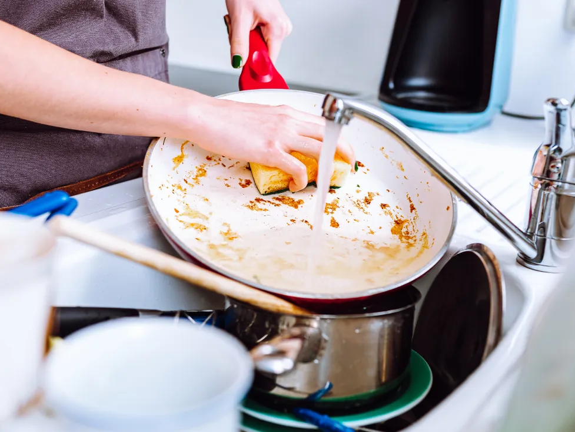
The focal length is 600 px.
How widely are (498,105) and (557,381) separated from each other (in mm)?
1068

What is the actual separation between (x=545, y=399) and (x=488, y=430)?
0.08 meters

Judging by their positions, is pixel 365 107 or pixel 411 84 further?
pixel 411 84

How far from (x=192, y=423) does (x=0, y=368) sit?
11cm

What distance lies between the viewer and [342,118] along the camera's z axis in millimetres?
559

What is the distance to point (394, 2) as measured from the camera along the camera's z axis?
4.80 ft

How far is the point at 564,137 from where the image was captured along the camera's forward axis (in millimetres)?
611

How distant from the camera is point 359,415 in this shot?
54 centimetres

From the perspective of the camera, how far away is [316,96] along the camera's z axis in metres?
0.93

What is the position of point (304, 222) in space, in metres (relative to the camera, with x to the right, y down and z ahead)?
(0.02, 0.01, 0.79)

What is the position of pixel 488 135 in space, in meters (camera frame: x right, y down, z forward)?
(0.41, -0.16, 1.23)

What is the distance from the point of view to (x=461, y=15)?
3.99ft

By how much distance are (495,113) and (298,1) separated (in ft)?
2.01

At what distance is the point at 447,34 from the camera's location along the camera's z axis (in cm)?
123

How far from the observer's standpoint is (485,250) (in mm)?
640

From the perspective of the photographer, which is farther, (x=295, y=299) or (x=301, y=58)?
(x=301, y=58)

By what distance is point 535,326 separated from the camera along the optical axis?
0.33m

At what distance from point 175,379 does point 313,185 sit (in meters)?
0.59

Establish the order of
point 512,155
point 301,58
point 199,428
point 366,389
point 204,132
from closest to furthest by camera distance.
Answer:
point 199,428
point 366,389
point 204,132
point 512,155
point 301,58

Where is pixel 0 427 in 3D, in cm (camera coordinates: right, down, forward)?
(-14, 10, 30)

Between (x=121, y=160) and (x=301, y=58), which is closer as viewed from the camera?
(x=121, y=160)

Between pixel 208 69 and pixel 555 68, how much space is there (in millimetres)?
978

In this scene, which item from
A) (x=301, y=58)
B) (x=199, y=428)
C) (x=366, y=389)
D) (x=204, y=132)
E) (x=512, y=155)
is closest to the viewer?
(x=199, y=428)
